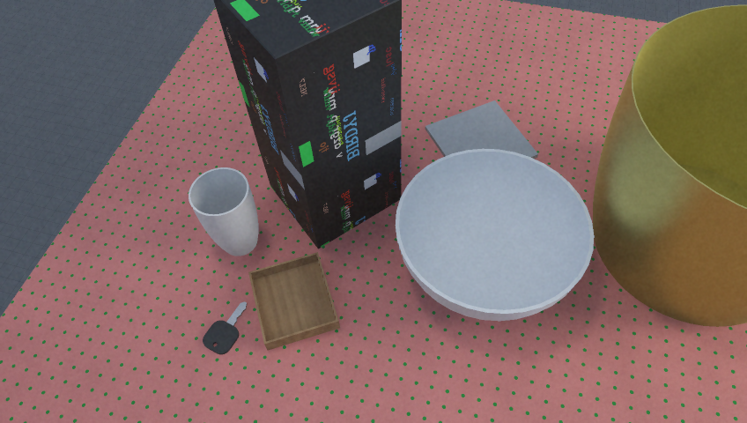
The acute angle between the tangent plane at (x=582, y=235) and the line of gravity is 11 deg.
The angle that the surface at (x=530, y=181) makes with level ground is 72 deg.
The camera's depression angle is 56 deg.
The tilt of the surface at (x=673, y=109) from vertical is 8 deg.
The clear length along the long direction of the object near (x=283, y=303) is 67 millimeters.
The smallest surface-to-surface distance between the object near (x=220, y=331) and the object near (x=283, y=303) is 8 millimeters.
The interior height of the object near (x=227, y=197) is 76 millimeters.
